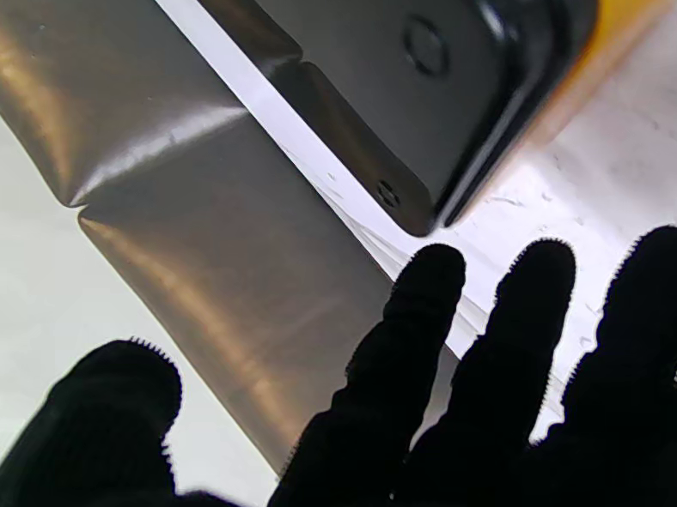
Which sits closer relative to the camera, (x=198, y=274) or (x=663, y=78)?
(x=663, y=78)

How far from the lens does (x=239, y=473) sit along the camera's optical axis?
389mm

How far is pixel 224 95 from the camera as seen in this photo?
499 millimetres

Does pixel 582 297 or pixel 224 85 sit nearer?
pixel 582 297

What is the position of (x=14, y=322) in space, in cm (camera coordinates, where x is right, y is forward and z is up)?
(-24.8, 39.8, -5.5)

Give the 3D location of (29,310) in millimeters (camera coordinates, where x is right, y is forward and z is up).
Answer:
(-239, 403, -46)

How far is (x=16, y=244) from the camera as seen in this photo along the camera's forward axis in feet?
1.368

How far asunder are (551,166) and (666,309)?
0.434 feet

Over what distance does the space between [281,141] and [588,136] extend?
0.342 metres

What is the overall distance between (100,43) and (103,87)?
49 mm

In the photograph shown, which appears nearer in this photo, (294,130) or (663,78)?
(663,78)

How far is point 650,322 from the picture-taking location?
7.1 cm

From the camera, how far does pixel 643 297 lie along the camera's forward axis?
0.243 feet

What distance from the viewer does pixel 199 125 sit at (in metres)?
0.482

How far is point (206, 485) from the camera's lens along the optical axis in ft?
1.259

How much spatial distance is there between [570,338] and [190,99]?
0.413m

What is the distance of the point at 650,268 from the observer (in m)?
0.076
